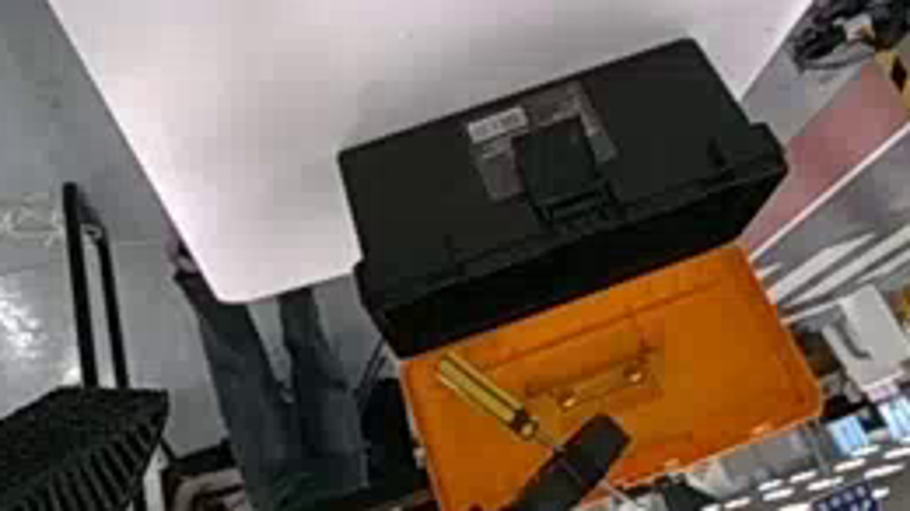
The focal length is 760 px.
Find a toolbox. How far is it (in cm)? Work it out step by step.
Location: (670, 351)
Opposite edges: (428, 454), (784, 328)
Size in pixels = √((784 - 428)² + (454 - 328)²) = 378 px
True size ≈ 35.9 cm
Distance = focal length × true size / size in pixels = 760 × 35.9 / 378 = 72.2 cm
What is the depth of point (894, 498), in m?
8.608
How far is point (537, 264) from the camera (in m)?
0.757
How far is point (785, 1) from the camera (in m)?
0.678
